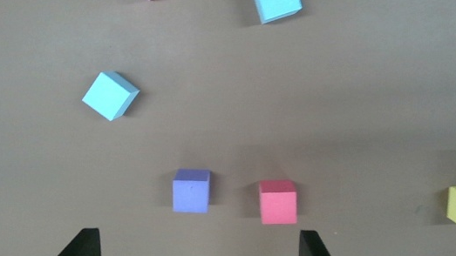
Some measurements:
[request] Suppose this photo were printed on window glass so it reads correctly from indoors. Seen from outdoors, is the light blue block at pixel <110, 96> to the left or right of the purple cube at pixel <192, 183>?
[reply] Right
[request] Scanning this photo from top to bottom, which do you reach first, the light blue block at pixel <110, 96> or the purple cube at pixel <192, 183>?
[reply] The light blue block
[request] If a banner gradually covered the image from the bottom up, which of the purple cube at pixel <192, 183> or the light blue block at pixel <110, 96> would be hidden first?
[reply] The purple cube
